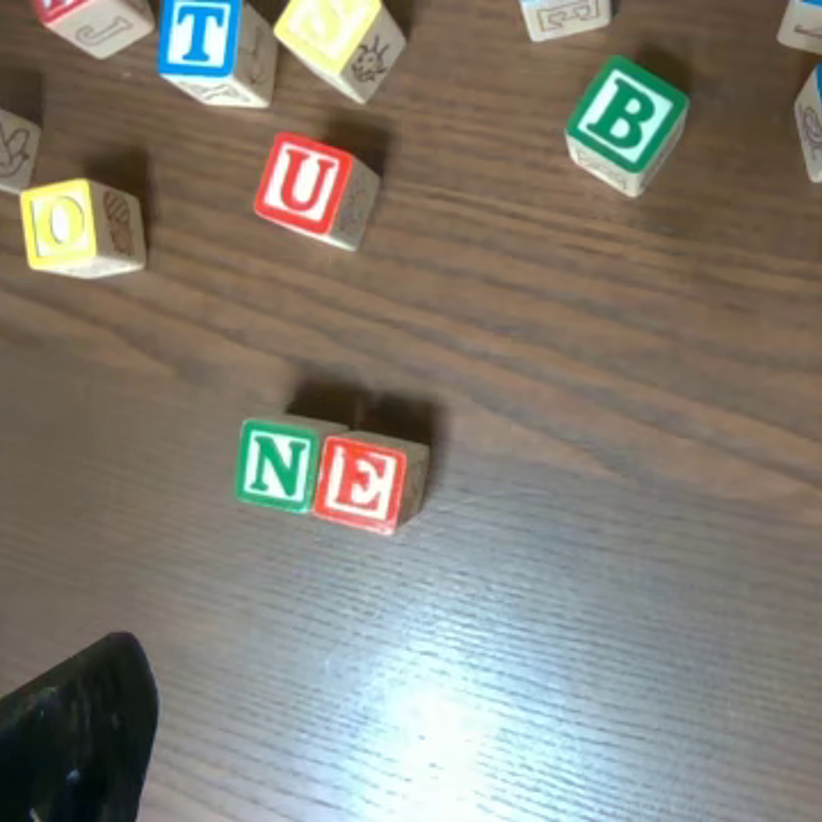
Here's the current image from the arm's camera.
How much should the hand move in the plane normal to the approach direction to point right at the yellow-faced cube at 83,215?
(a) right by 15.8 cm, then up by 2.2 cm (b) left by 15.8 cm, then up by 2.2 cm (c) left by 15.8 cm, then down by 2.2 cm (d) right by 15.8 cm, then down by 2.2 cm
b

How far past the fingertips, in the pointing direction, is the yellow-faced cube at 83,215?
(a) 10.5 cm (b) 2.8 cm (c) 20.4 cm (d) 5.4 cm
c

